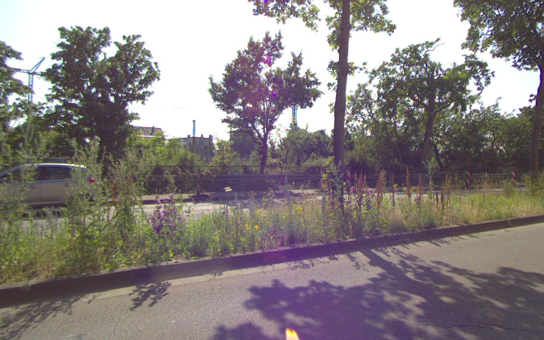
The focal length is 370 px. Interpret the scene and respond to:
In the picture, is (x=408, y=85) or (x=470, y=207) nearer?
(x=470, y=207)

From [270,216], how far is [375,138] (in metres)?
24.1

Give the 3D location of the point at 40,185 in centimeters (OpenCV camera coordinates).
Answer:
(-659, 42, 1080)

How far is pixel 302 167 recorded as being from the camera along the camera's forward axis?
2233 cm

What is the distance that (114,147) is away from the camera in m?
20.1

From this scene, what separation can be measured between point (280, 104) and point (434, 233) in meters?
14.6

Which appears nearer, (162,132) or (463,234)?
(463,234)

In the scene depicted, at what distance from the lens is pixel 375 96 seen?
28.0 meters

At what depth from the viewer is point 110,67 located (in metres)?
17.9

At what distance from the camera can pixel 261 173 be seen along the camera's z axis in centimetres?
2083

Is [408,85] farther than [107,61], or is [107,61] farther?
[408,85]

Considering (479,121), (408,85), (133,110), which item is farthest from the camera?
(479,121)

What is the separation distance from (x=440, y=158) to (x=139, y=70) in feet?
94.8

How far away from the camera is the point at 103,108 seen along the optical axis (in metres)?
17.9

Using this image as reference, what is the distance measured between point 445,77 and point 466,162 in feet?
31.2

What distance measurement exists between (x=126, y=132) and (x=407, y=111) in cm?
2077

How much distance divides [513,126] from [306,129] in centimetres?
2263

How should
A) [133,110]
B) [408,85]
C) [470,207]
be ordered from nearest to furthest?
1. [470,207]
2. [133,110]
3. [408,85]

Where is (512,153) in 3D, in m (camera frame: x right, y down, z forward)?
(24.26, -1.55, 37.28)

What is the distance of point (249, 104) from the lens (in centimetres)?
2222

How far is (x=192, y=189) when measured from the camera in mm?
17079

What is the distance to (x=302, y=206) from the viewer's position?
24.0 ft

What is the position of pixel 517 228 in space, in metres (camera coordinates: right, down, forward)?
(5.30, 1.20, 7.99)
